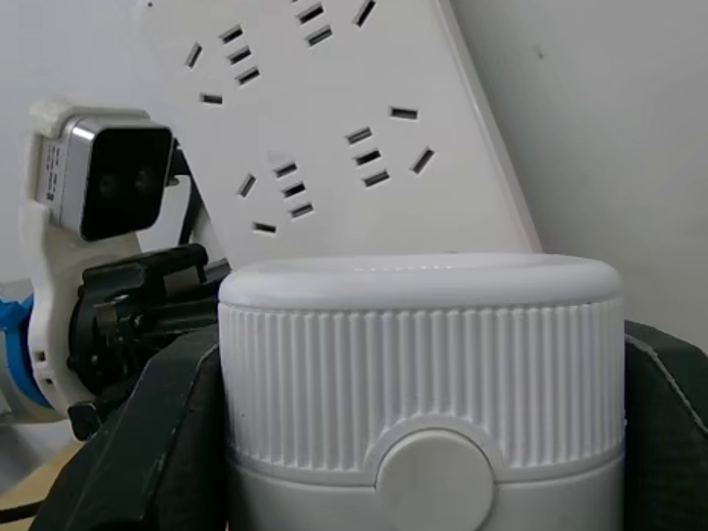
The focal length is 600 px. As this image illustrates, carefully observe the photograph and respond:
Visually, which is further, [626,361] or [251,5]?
[251,5]

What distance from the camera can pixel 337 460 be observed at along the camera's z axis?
0.07 metres

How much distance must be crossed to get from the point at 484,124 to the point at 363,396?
0.423ft

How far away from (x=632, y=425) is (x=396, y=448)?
0.111ft

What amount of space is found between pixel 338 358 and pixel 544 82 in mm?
172

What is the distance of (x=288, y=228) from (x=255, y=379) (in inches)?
5.08

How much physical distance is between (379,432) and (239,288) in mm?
25

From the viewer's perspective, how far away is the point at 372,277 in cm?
7.1

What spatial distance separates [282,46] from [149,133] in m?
0.07

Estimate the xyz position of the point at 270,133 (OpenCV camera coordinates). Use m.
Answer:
(-0.027, -0.043, 0.196)

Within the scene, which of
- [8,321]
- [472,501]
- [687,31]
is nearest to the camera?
[472,501]

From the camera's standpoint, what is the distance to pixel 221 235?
209 mm

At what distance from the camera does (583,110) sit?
0.21 meters

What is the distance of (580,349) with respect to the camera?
0.07 metres

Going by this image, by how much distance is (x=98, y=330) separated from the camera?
220mm

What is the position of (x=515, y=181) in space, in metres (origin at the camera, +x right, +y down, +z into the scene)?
(0.051, -0.026, 0.190)

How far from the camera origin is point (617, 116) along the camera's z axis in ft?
0.66

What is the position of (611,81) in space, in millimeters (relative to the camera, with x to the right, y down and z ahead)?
(85, -61, 197)

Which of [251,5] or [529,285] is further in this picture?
[251,5]

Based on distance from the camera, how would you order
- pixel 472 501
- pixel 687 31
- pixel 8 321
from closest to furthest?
pixel 472 501 < pixel 687 31 < pixel 8 321

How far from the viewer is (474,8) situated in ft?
0.69

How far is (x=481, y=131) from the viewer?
180 mm

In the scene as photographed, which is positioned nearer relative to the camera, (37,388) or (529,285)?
(529,285)
